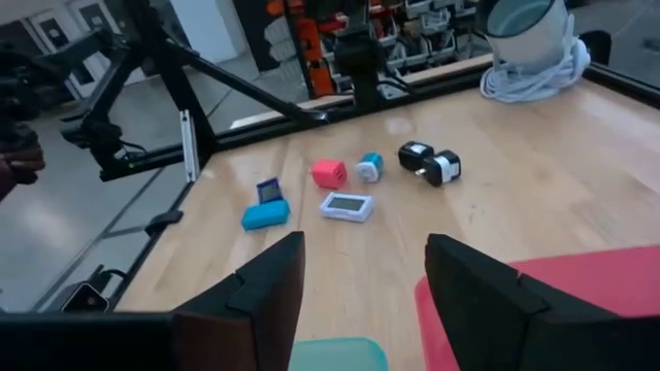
Measured against the claw, the black charger @ (x=440, y=170) lies right.
The axial distance from the jaws to the black charger @ (x=440, y=170) is 11.6 inches.
